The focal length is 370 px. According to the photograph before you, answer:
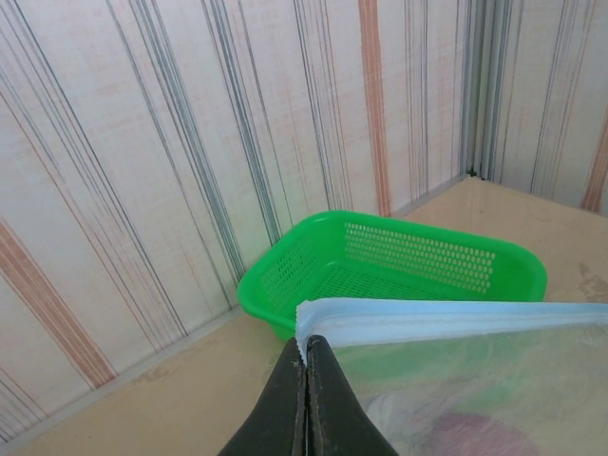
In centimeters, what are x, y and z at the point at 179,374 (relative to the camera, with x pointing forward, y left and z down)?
(55.1, 18.1, 22.3)

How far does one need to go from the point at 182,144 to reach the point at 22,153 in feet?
0.62

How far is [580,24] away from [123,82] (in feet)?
2.46

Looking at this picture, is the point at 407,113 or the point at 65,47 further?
the point at 407,113

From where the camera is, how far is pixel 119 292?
0.55 metres

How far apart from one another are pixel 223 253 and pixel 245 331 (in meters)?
0.13

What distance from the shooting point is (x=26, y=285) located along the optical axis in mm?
477

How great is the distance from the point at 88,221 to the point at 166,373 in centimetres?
25.2

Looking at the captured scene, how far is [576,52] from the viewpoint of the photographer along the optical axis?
660 millimetres

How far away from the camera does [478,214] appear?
0.75 m

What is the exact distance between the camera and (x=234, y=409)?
1.603 ft

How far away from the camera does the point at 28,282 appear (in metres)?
0.48

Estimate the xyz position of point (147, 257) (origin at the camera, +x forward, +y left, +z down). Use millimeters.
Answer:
(556, 229, 49)

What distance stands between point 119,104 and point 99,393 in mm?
428

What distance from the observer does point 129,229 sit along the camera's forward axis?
0.53 m

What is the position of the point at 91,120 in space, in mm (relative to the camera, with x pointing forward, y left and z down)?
(452, 257, -130)

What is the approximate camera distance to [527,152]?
81.1 centimetres

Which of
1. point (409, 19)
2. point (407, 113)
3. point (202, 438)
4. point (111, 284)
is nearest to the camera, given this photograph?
point (202, 438)

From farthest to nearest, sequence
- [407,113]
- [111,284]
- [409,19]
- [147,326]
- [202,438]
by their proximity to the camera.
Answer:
[407,113] > [409,19] > [147,326] > [111,284] > [202,438]

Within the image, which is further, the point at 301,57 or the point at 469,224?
the point at 469,224

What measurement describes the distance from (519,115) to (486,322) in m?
0.79

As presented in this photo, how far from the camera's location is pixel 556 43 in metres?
0.68

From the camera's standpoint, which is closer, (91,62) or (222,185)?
(91,62)
